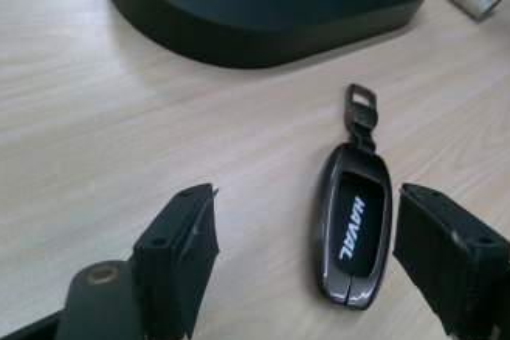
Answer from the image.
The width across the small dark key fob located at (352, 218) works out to four centimetres.
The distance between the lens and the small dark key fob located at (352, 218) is sixteen centimetres.
